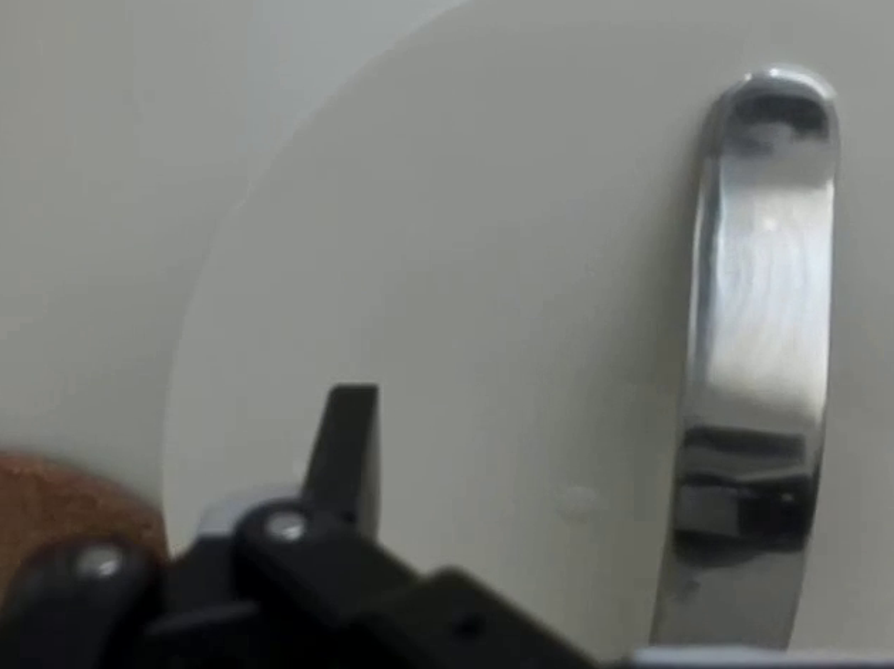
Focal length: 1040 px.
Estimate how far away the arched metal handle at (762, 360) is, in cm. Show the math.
Actual span ≈ 2.0 cm
Opposite edges: (687, 353), (827, 367)
Span in the image = sqrt((827 - 687)^2 + (367 - 353)^2) = 141 px
Depth = focal length * actual span / span in the image = 1040 * 2.0 / 141 = 14.8 cm
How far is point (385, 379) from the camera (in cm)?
17.9
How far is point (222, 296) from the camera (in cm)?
18.0
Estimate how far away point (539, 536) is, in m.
0.182
